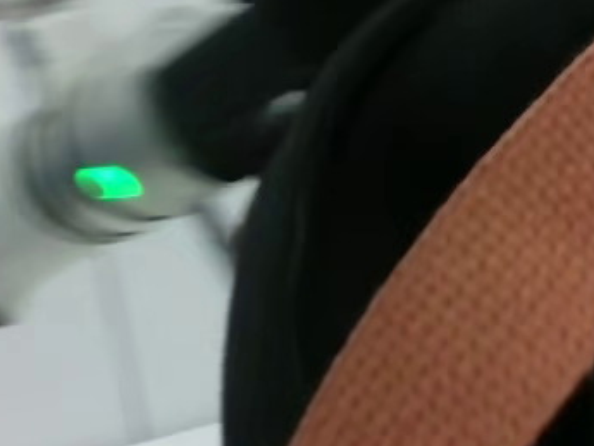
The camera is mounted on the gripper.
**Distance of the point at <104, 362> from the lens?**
75.6 cm

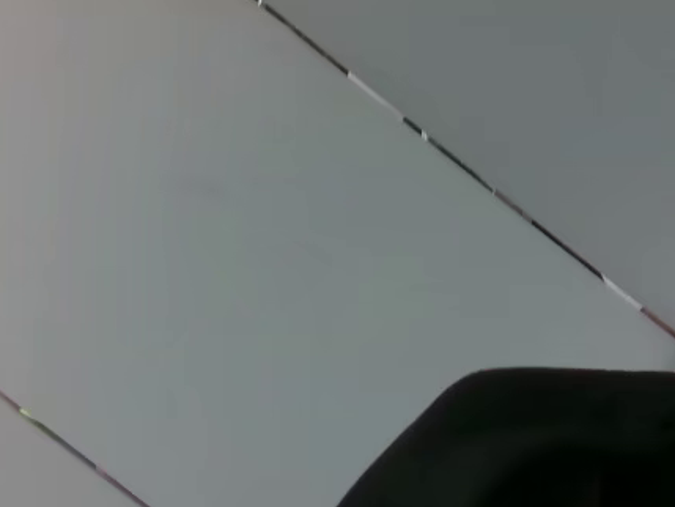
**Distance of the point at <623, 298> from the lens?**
83.5 cm

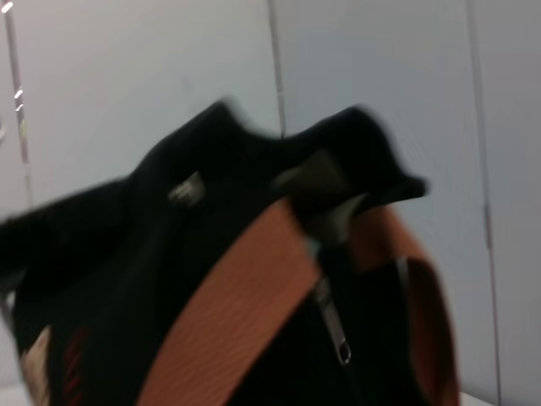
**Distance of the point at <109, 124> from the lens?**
74.4 cm

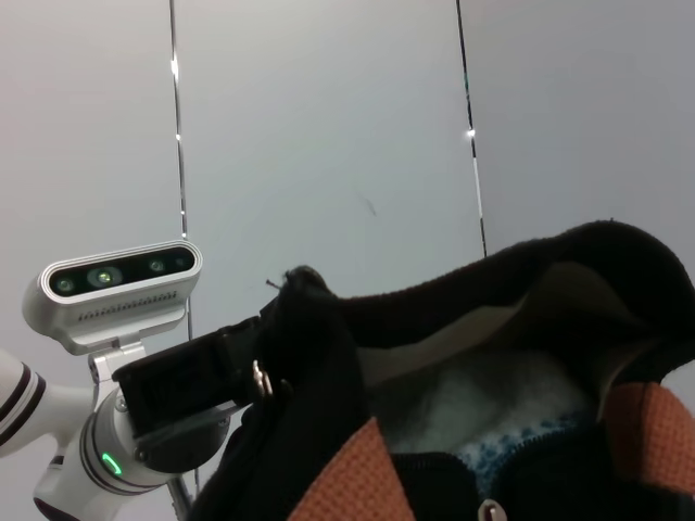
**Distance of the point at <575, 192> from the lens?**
73.0 cm

